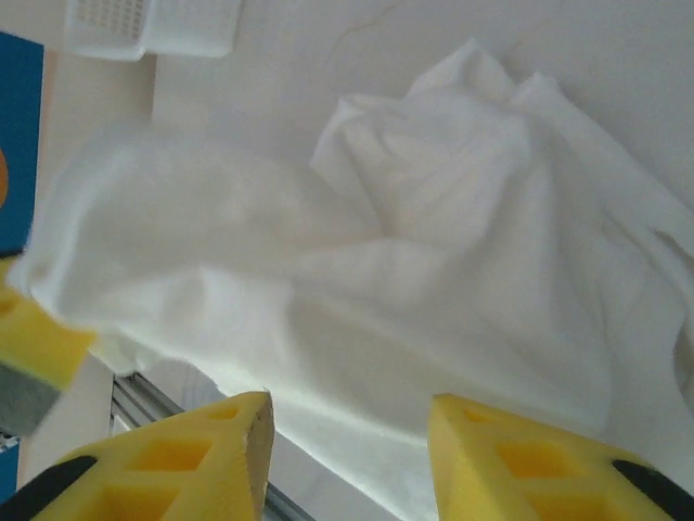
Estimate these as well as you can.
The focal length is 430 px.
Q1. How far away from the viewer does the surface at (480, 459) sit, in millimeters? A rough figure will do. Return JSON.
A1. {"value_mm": 65}

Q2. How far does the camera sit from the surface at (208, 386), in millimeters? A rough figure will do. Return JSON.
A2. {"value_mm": 487}

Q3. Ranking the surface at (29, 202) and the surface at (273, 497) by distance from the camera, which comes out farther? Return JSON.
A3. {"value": "surface at (29, 202)"}

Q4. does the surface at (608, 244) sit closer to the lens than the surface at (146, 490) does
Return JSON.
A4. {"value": false}

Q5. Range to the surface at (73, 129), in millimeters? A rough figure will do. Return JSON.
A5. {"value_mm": 614}

